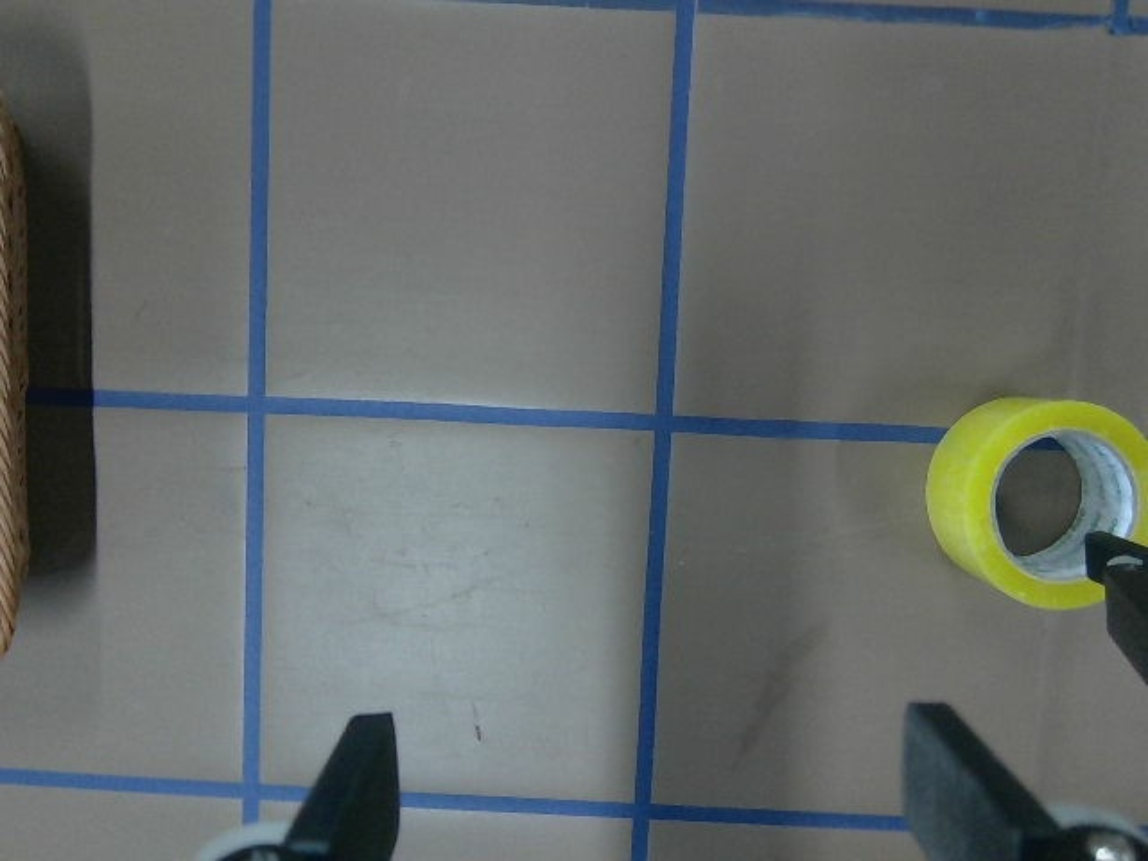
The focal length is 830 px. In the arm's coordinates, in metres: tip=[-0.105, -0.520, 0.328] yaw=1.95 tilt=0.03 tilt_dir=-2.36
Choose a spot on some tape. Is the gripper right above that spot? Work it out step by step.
Tape: at (1105, 449)
Where the gripper would land: (607, 485)
Error right in the image ≈ 0.265 m
Error up in the image ≈ 0.025 m
Image right, in the arm's axes = (cos(yaw), sin(yaw)) = (cos(1.95), sin(1.95)) = (-0.370, 0.929)
Image up, in the arm's axes = (-sin(yaw), cos(yaw)) = (-0.929, -0.370)
Move = error right × image right + error up × image up = 0.265 × (-0.370, 0.929) + 0.025 × (-0.929, -0.370) = (-0.121, 0.237) m
New position = tip + move = (-0.105, -0.520) + (-0.121, 0.237) = (-0.226, -0.283) m
Length of the move = √((-0.121)² + 0.237²) = 0.266 m
Lined up (within 0.02 m)? 0.266 ≥ 0.02, so no
